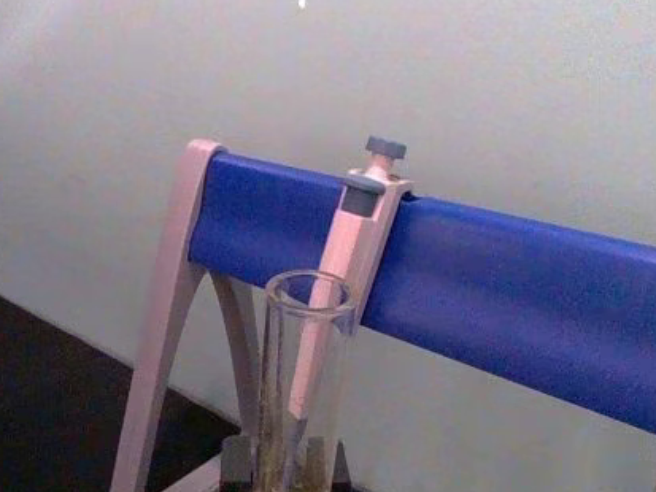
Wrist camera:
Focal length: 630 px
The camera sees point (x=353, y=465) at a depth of 50.0 cm.
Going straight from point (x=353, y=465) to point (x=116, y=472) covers 19.2 cm.
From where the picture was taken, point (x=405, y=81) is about 40.7 cm away.
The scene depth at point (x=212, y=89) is 49.7 cm.
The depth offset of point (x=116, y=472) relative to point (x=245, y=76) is -8.1 cm.
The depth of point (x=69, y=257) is 66.1 cm.
